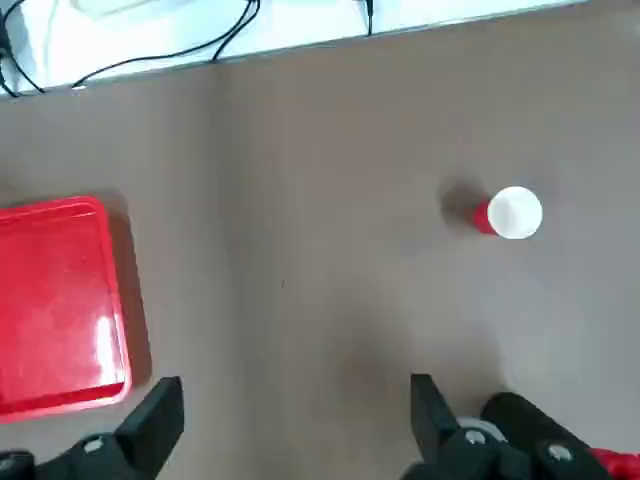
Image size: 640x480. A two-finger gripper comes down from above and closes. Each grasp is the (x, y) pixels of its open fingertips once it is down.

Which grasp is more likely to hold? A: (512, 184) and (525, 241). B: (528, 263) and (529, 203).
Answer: A

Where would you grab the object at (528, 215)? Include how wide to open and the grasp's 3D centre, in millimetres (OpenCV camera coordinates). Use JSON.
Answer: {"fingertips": [[500, 184], [514, 244]], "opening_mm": 90, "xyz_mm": [271, -40, 562]}

